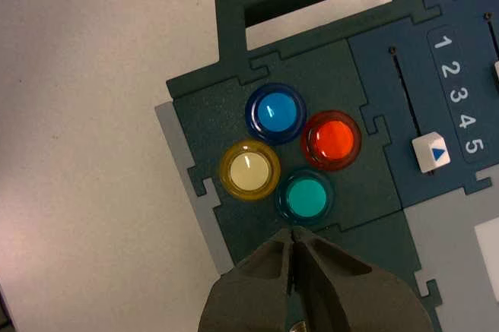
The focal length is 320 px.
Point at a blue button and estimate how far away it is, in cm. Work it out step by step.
Position in the image: (277, 112)
Opposite edges: (276, 83), (276, 144)
Apparent size = 144 − 83 = 61 px
Real size ≈ 3.2 cm
Depth = focal length × real size / apparent size = 320 × 3.2 / 61 = 16.8 cm
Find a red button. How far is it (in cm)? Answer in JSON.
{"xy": [332, 140], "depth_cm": 16.8}
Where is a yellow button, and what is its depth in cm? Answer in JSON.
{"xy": [249, 170], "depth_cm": 16.9}
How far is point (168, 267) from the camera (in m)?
0.268
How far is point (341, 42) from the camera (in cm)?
17.3
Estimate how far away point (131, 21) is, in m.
0.252
